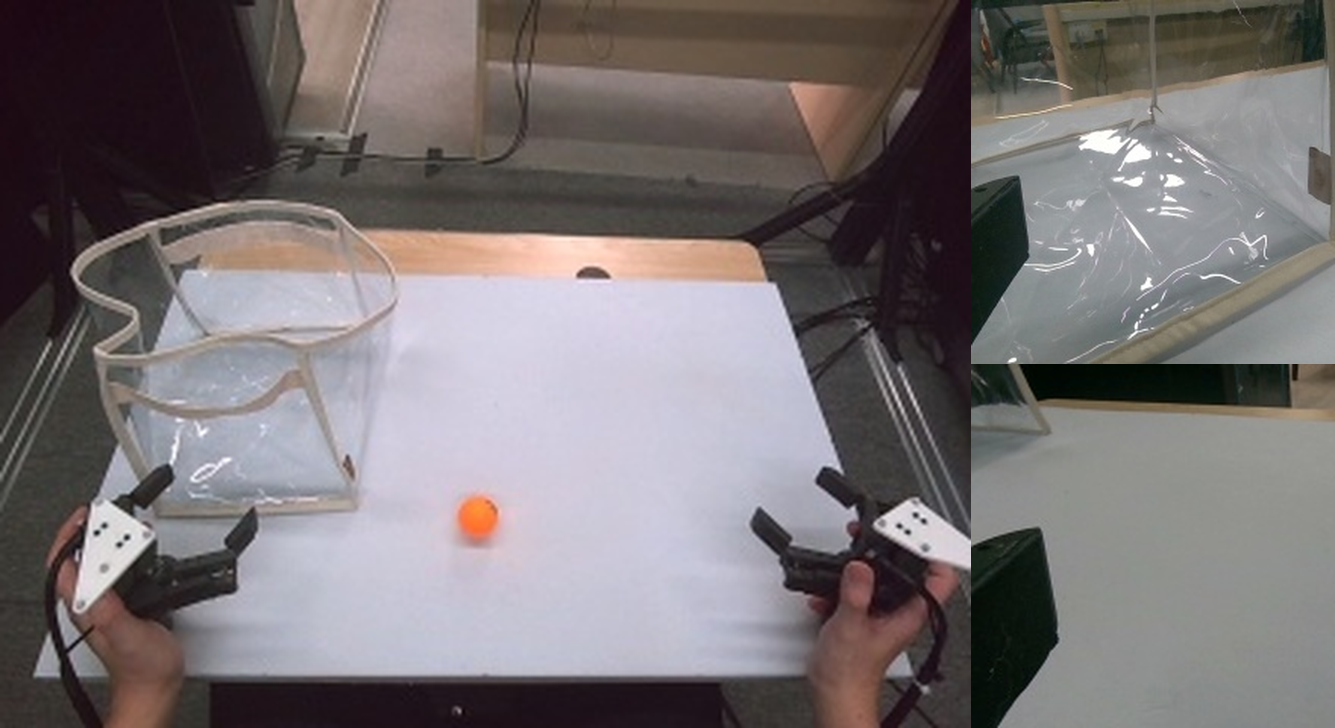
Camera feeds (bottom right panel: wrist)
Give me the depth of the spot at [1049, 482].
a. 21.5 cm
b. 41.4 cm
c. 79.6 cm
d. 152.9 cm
b.
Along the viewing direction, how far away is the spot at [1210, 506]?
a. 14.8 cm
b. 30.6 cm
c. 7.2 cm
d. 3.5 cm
b.
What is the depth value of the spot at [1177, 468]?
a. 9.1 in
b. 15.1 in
b.
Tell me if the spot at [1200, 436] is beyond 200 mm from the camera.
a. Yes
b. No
a.
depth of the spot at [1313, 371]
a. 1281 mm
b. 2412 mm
b.
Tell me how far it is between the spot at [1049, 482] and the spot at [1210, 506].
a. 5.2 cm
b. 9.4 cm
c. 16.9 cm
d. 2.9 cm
c.
